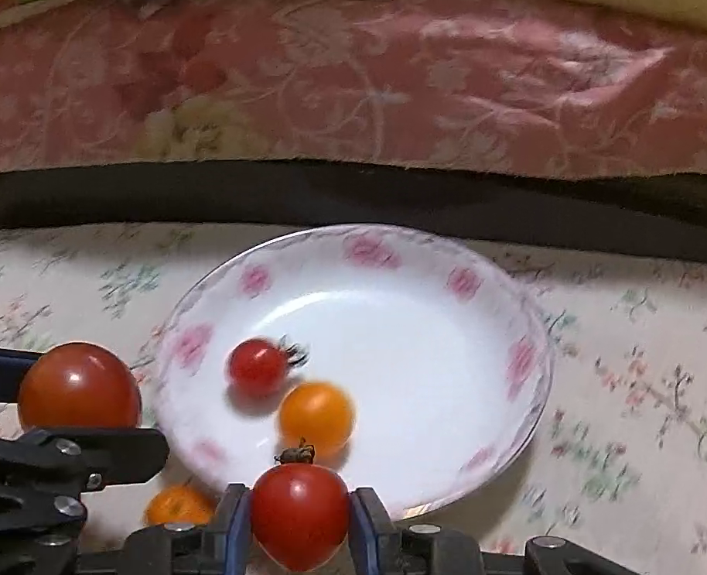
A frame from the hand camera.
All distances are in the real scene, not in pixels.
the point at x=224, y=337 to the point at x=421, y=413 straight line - 109 millimeters
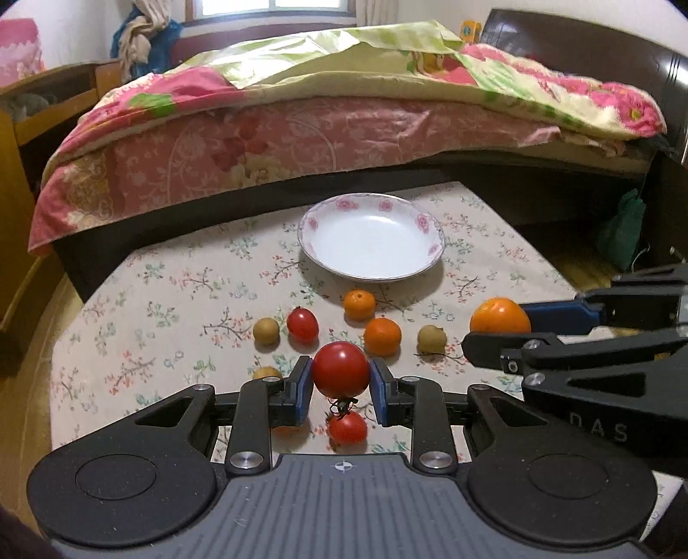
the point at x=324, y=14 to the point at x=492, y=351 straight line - 2984 millimeters
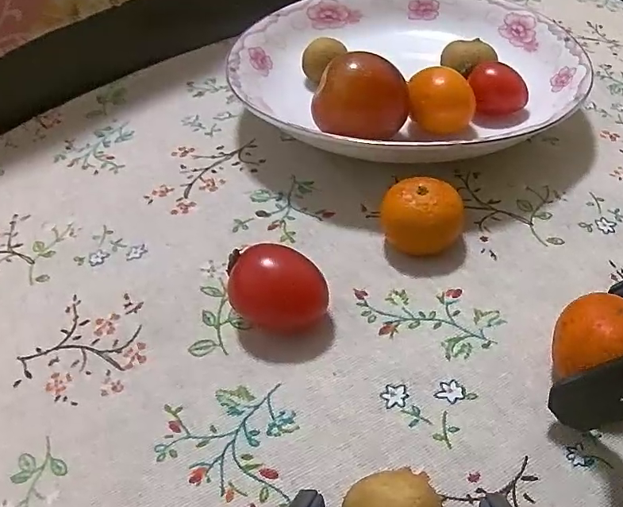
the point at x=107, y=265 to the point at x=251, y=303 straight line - 87 millimeters
